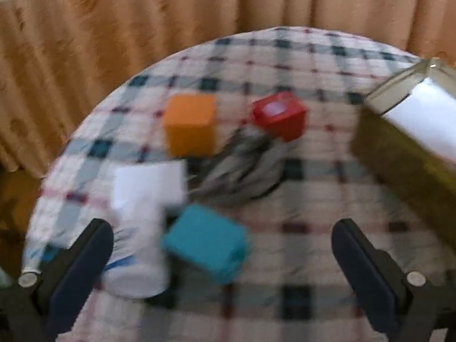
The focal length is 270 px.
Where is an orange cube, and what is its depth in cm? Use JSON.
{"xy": [190, 114], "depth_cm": 21.4}
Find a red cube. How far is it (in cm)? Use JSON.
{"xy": [280, 114], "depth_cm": 22.1}
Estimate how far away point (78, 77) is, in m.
0.566
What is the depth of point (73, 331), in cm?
12.0
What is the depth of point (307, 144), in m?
0.238
